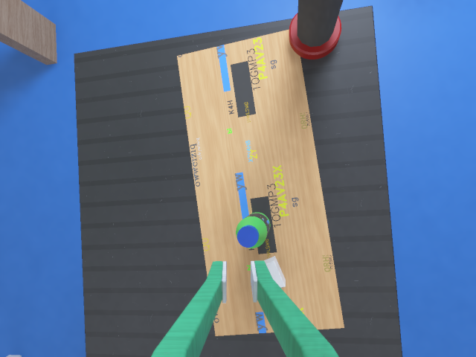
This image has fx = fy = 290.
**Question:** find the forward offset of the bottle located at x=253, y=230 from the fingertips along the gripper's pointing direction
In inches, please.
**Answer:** That'd be 9.7 in.

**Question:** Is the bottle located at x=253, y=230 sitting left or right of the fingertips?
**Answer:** right

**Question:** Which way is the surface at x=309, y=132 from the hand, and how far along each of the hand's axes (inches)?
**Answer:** Looks like 5.5 in to the right, 1.8 in up and 15.3 in forward.

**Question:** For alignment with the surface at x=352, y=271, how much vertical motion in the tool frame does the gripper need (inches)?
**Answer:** Move 7.4 in down.

